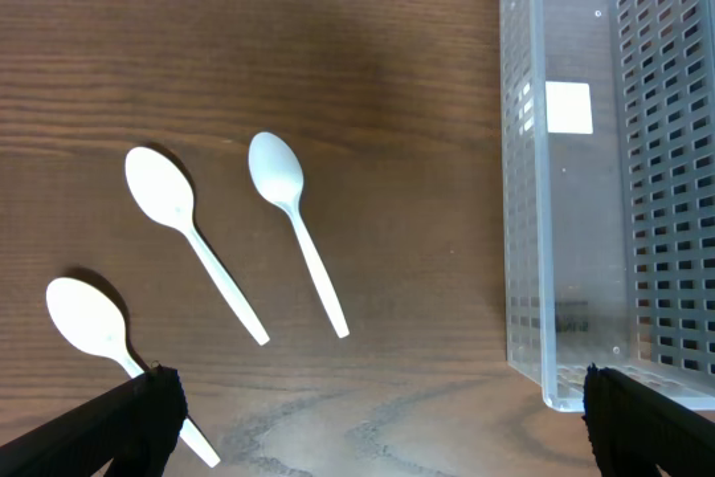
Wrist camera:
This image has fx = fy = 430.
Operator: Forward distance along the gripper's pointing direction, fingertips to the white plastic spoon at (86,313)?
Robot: 17.1cm
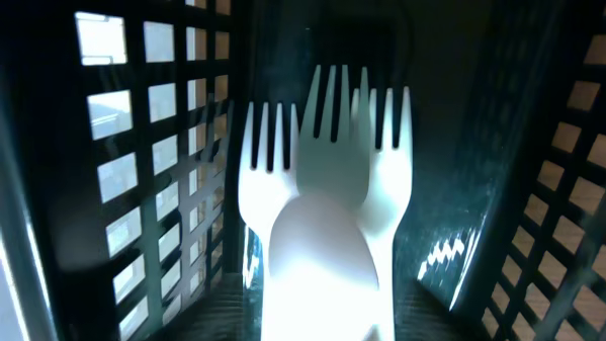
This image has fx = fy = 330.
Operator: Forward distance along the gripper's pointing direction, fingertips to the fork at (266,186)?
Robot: 2.6cm
